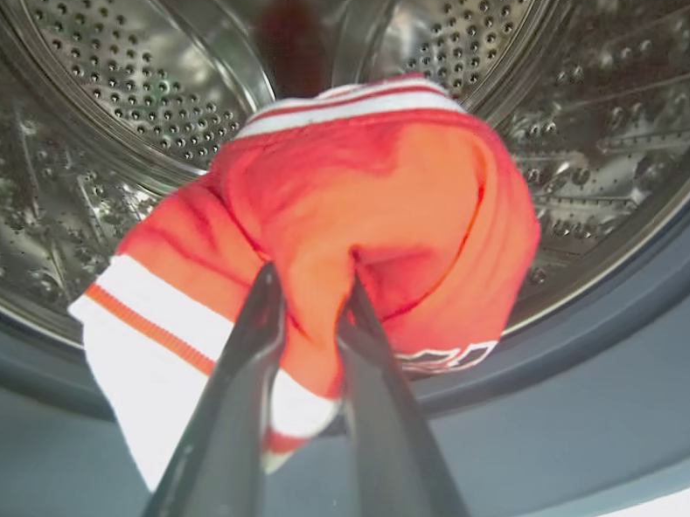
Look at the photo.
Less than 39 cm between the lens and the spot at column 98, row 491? Yes
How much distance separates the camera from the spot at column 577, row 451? 20.0 cm or so.
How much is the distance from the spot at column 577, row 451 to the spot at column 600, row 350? Looks like 4.9 cm.
